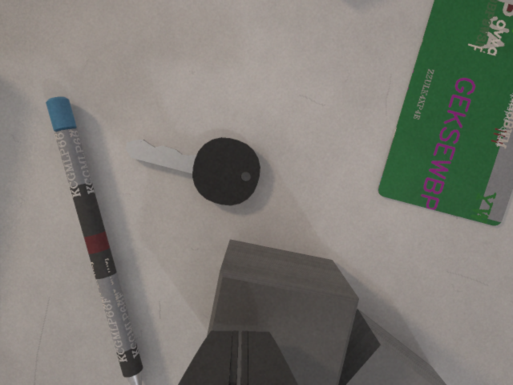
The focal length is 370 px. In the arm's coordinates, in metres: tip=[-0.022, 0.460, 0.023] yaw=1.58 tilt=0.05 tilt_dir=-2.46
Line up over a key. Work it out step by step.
Key: pixel (208, 167)
Spot straight below the gripper: (240, 331)
Gap right in the picture ≈ -0.017 m
Gap up in the picture ≈ 0.049 m
Picture right, in the arm's axes = (cos(yaw), sin(yaw)) = (cos(1.58), sin(1.58)) = (-0.009, 1.000)
Picture up, in the arm's axes = (-sin(yaw), cos(yaw)) = (-1.000, -0.009)
Move = gap right × picture right + gap up × picture up = -0.017 × (-0.009, 1.000) + 0.049 × (-1.000, -0.009) = (-0.049, -0.017) m
Goal = tip + move = (-0.022, 0.460) + (-0.049, -0.017) = (-0.071, 0.443) m
Length of the move = √((-0.049)² + (-0.017)²) = 0.052 m
Lined up before the move (within 0.02 m)? 0.052 ≥ 0.02, so no
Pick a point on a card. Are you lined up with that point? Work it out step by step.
Card: pixel (458, 115)
Spot straight below the gripper: (240, 331)
Gap right in the picture ≈ 0.084 m
Gap up in the picture ≈ 0.073 m
Picture right, in the arm's axes = (cos(yaw), sin(yaw)) = (cos(1.58), sin(1.58)) = (-0.009, 1.000)
Picture up, in the arm's axes = (-sin(yaw), cos(yaw)) = (-1.000, -0.009)
Move = gap right × picture right + gap up × picture up = 0.084 × (-0.009, 1.000) + 0.073 × (-1.000, -0.009) = (-0.074, 0.083) m
Goal = tip + move = (-0.022, 0.460) + (-0.074, 0.083) = (-0.096, 0.543) m
Length of the move = √((-0.074)² + 0.083²) = 0.111 m
Lined up (within 0.02 m)? 0.111 ≥ 0.02, so no
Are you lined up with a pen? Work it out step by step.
Pen: pixel (95, 237)
Spot straight below the gripper: (240, 331)
Gap right in the picture ≈ -0.061 m
Gap up in the picture ≈ 0.020 m
Picture right, in the arm's axes = (cos(yaw), sin(yaw)) = (cos(1.58), sin(1.58)) = (-0.009, 1.000)
Picture up, in the arm's axes = (-sin(yaw), cos(yaw)) = (-1.000, -0.009)
Move = gap right × picture right + gap up × picture up = -0.061 × (-0.009, 1.000) + 0.020 × (-1.000, -0.009) = (-0.019, -0.061) m
Goal = tip + move = (-0.022, 0.460) + (-0.019, -0.061) = (-0.041, 0.399) m
Length of the move = √((-0.019)² + (-0.061)²) = 0.064 m
Lined up (within 0.02 m)? 0.064 ≥ 0.02, so no
